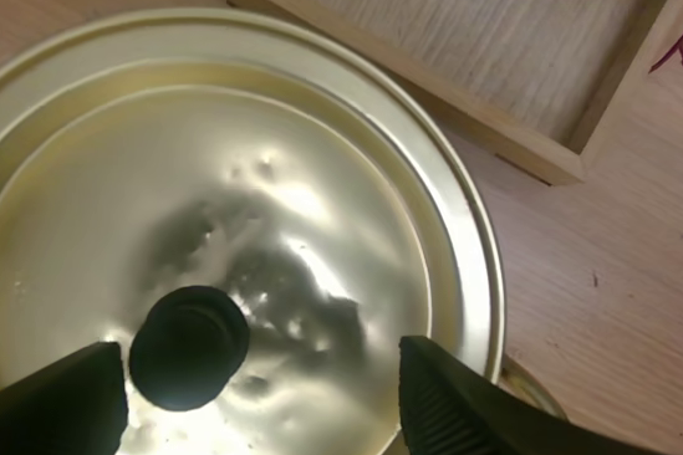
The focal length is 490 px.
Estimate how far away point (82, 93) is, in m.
0.126
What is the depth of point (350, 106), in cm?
13.1
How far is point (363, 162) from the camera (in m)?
0.136
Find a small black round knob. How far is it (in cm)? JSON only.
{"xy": [188, 348], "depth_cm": 10.7}
